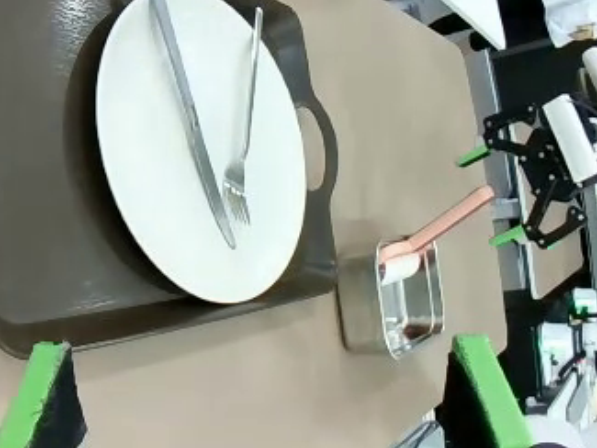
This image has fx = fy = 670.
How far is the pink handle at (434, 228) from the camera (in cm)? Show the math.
True size: about 14.3 cm
Endpoints: (380, 262), (492, 192)
Size in the image = sqrt((492 - 380)^2 + (262 - 192)^2) = 132 px
Distance = focal length * true size / size in the image = 670 * 14.3 / 132 = 72.6 cm
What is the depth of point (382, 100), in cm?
87.0
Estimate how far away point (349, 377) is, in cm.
67.7
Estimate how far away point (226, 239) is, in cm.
52.8
